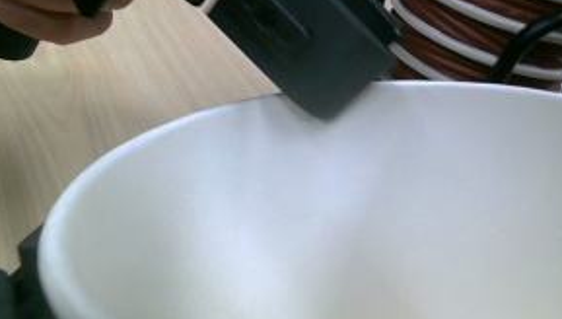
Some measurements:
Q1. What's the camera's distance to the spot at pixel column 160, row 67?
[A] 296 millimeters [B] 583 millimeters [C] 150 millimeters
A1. [A]

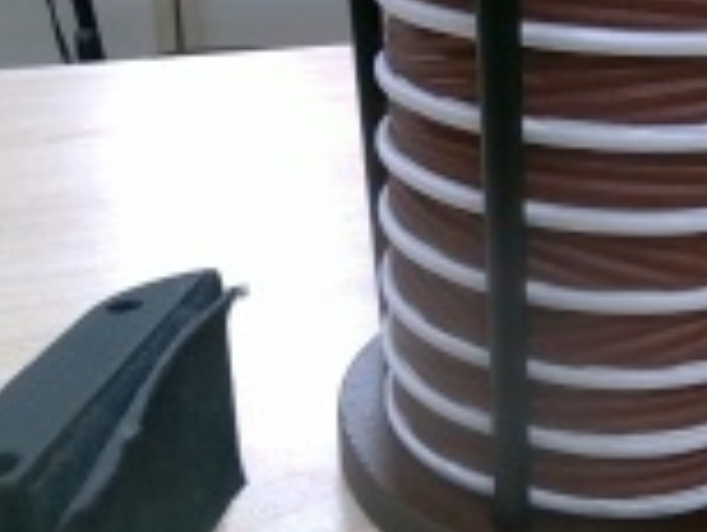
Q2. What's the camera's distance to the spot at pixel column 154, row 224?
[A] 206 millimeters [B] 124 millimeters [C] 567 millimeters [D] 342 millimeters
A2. [D]

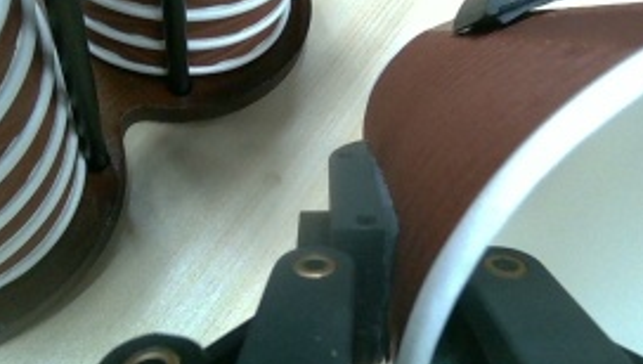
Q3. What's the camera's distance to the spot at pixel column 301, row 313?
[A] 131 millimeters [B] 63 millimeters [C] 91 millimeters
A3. [B]

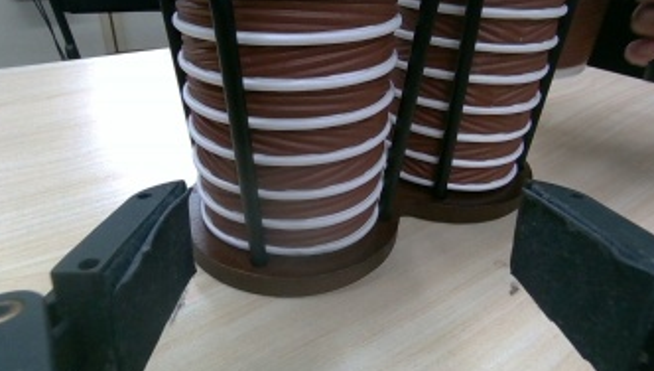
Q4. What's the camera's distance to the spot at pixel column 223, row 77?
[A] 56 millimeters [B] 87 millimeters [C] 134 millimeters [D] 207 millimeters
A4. [C]

